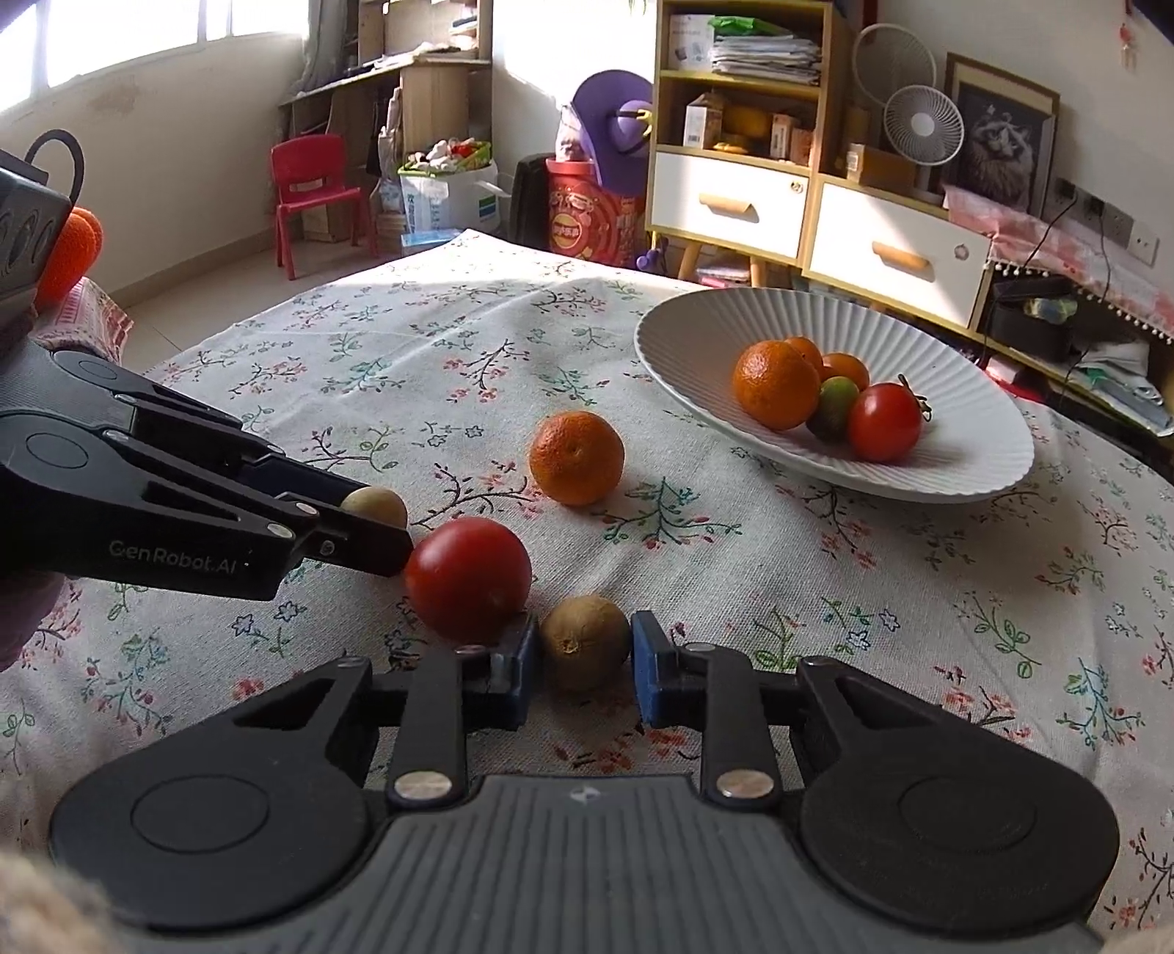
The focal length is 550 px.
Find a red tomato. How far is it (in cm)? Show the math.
Location: (467, 577)
Edge pixels: (429, 626), (508, 529)
Apparent size = sqrt((508 - 429)^2 + (626 - 529)^2) = 125 px
Real size: about 3.5 cm
Depth = focal length * real size / apparent size = 550 * 3.5 / 125 = 15.4 cm
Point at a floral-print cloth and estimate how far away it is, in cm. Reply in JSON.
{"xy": [1025, 610], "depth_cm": 15.9}
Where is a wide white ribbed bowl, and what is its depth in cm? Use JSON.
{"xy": [976, 448], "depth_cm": 20.6}
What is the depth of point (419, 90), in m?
1.30
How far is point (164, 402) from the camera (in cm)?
14.9
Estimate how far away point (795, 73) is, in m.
0.74
